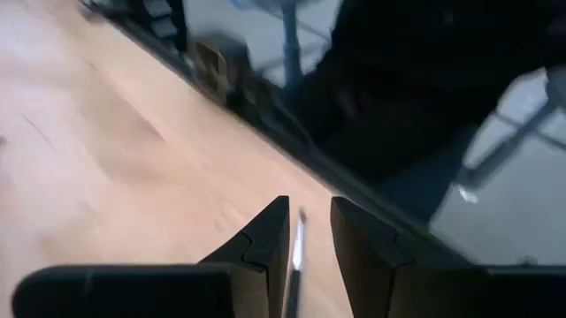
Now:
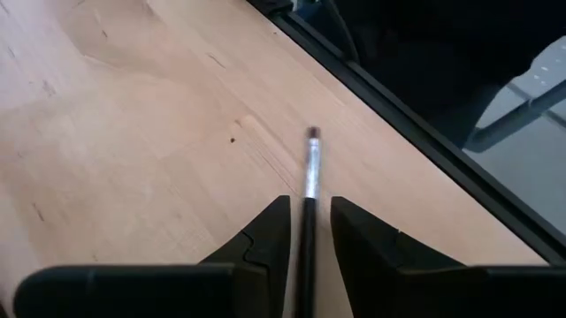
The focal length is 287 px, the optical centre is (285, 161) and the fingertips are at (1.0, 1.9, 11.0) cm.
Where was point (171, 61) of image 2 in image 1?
[170, 170]
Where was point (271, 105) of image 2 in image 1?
[248, 197]
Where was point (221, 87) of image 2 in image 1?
[209, 188]
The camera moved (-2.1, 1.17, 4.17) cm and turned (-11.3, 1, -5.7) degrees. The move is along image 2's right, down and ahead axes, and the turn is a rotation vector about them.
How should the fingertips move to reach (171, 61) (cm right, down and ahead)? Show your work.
Same point in image 1: (170, 170)
Lens distortion: small
With the camera's turn undone = (170, 170) rotated by (11.3, -1, 5.7) degrees = (165, 101)
Parallax in y = 101 - 61 = 40 px
Pixels from centre = 101 - 161 = -60 px
Depth = (focal length * move down - pixels from centre * move ahead) / parallax = (287 * 1.17 - (-60) * 4.17) / 40 = (335.79 - (-250.2)) / 40 = 585.99 / 40 = 14.6 cm
Right of the camera = (x - centre x) * depth / focal length = (171 - 285) * 14.6 / 287 = -5.8 cm
Down from the camera = (y - centre y) * depth / focal length = (61 - 161) * 14.6 / 287 = -5.1 cm
From the fingertips = (right, down, depth) - fingertips = (-5.8, -5.1, 14.6) - (1.0, 1.9, 11.0) = (-6.8, -7.0, 3.6) cm
If I closed now, would that point be between the fingertips? no
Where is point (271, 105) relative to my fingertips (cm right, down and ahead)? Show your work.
Same point in image 1: (248, 197)
Lens distortion: small
With the camera's turn undone = (248, 197) rotated by (11.3, -1, 5.7) degrees = (242, 136)
Parallax in y = 136 - 105 = 31 px
Pixels from centre = 136 - 161 = -25 px
Depth = (focal length * move down - pixels from centre * move ahead) / parallax = (287 * 1.17 - (-25) * 4.17) / 31 = (335.79 - (-104.25)) / 31 = 440.04 / 31 = 14.2 cm
Right of the camera = (x - centre x) * depth / focal length = (271 - 285) * 14.2 / 287 = -0.7 cm
Down from the camera = (y - centre y) * depth / focal length = (105 - 161) * 14.2 / 287 = -2.8 cm
From the fingertips = (right, down, depth) - fingertips = (-0.7, -2.8, 14.2) - (1.0, 1.9, 11.0) = (-1.7, -4.7, 3.2) cm
If I closed now, would that point be between the fingertips? no
